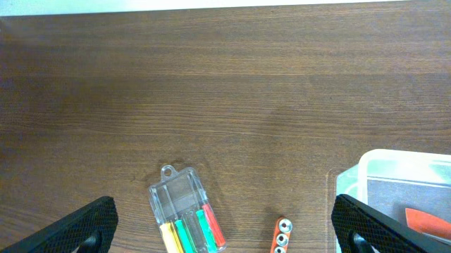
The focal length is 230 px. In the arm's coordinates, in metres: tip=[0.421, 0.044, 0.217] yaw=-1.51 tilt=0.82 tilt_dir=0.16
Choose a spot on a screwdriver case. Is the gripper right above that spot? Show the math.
Screwdriver case: at (190, 229)
Going straight down, the gripper lands at: (243, 212)
Error right in the picture ≈ -0.069 m
Error up in the picture ≈ -0.022 m
Picture right, in the arm's axes = (cos(yaw), sin(yaw)) = (cos(-1.51), sin(-1.51)) = (0.061, -0.998)
Picture up, in the arm's axes = (-sin(yaw), cos(yaw)) = (0.998, 0.061)
Move = error right × picture right + error up × picture up = -0.069 × (0.061, -0.998) + (-0.022) × (0.998, 0.061) = (-0.026, 0.068) m
Goal = tip + move = (0.421, 0.044) + (-0.026, 0.068) = (0.395, 0.112) m
Length of the move = √((-0.026)² + 0.068²) = 0.073 m
Lined up (within 0.02 m)? 0.073 ≥ 0.02, so no
